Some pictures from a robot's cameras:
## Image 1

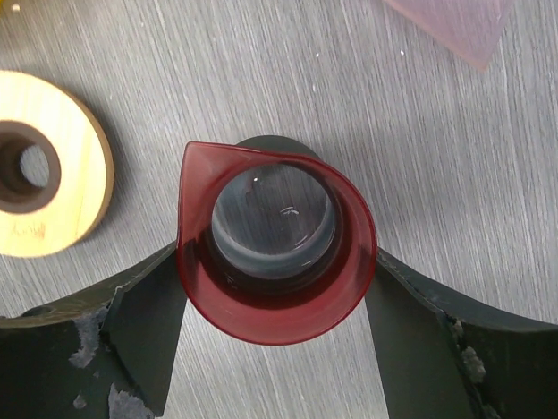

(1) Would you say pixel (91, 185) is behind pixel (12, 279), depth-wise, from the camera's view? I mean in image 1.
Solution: no
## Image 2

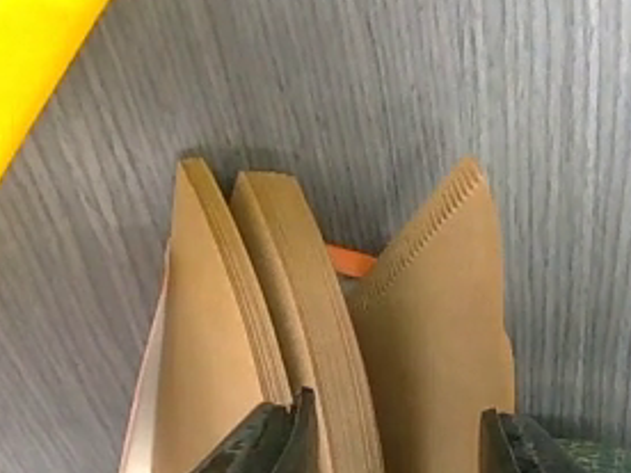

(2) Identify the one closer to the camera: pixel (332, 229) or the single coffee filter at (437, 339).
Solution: the single coffee filter at (437, 339)
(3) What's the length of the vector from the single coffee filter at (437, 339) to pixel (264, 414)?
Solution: 4.5 centimeters
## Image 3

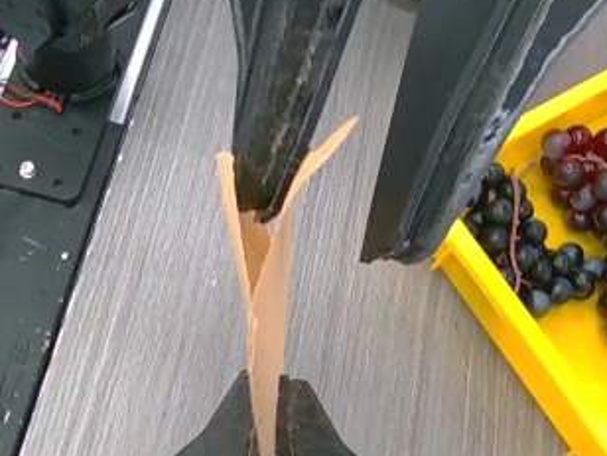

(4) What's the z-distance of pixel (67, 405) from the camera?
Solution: 44.4 centimeters
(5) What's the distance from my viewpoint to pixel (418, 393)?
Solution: 48.8 centimeters
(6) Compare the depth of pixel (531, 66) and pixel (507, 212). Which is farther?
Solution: pixel (507, 212)
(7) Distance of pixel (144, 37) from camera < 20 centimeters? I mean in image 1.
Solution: no
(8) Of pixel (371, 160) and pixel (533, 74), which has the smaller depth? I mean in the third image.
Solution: pixel (533, 74)
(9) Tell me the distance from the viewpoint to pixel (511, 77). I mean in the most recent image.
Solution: 12.3 centimeters
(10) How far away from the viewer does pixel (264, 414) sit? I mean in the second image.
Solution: 13.4 centimeters
